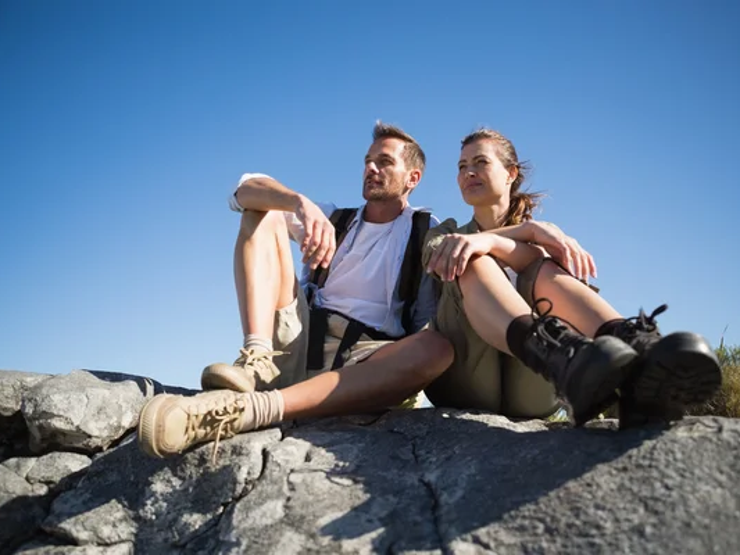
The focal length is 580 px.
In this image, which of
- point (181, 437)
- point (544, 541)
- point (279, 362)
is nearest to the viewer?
point (544, 541)

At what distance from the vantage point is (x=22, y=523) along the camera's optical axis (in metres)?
2.94

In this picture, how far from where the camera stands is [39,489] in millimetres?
3158

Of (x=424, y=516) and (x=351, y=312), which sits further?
(x=351, y=312)

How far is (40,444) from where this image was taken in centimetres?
341

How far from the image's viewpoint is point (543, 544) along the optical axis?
174cm

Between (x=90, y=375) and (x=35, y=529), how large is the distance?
1.00 m

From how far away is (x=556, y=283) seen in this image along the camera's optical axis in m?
2.61

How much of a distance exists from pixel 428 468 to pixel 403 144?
2.69 meters

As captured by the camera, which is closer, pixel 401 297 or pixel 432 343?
pixel 432 343

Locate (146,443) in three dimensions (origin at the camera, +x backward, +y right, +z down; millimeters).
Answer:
(-2358, -895, 665)

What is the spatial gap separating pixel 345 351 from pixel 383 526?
149 centimetres

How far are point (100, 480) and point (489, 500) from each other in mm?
1996

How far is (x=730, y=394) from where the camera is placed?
16.5 feet

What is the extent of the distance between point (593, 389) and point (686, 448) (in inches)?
15.5

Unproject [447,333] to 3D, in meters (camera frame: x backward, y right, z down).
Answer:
(-2.97, 0.40, 0.29)

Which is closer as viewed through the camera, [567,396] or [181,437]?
[567,396]

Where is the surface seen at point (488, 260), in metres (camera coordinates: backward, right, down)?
(-2.67, 0.55, -0.08)

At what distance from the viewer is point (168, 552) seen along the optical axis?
2.38m

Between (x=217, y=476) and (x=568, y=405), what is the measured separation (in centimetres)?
149

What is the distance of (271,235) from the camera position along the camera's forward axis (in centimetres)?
339

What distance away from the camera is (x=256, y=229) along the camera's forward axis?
132 inches

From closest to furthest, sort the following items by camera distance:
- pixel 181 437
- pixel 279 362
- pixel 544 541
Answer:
pixel 544 541 → pixel 181 437 → pixel 279 362
